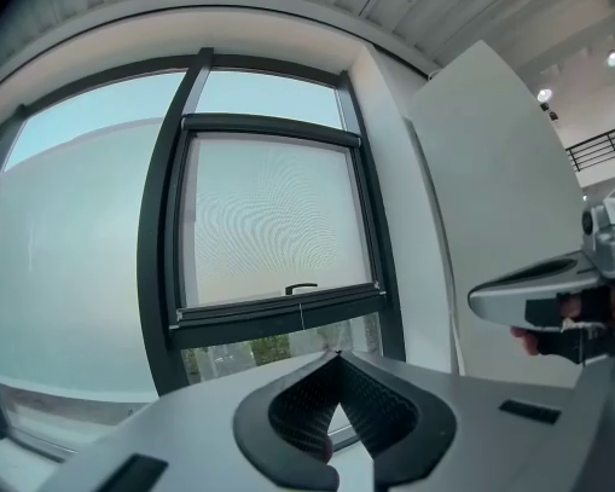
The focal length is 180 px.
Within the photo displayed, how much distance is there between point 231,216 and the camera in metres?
0.712

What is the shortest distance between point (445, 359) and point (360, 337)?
1.278 ft

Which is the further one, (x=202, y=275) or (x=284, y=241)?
(x=284, y=241)

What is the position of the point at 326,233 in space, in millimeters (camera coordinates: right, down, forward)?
(86, -55, 817)

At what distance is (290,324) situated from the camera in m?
0.615

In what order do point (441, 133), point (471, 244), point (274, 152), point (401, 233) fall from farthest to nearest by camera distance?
1. point (274, 152)
2. point (401, 233)
3. point (441, 133)
4. point (471, 244)

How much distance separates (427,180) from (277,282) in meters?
0.689

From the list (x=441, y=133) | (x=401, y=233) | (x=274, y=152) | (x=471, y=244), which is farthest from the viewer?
(x=274, y=152)

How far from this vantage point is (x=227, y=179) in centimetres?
74.4

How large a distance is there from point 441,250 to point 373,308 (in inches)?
14.68

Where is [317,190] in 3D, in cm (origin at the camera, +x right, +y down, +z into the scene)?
(4.2, -26.5, 85.8)

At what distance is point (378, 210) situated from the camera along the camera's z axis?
0.801m

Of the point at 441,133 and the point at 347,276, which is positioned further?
the point at 347,276

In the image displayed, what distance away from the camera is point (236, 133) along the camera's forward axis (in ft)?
2.479

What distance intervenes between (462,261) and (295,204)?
0.675 m

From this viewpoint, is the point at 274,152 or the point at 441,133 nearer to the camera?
the point at 441,133

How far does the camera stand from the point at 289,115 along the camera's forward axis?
92.9 cm

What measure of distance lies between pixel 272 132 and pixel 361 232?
0.615 metres

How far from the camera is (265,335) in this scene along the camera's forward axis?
1.915 ft

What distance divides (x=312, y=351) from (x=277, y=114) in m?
1.192

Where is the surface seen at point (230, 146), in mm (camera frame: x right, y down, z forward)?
(-359, -453, 781)

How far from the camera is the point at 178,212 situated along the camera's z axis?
607 millimetres

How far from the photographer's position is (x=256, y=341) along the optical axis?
0.634m
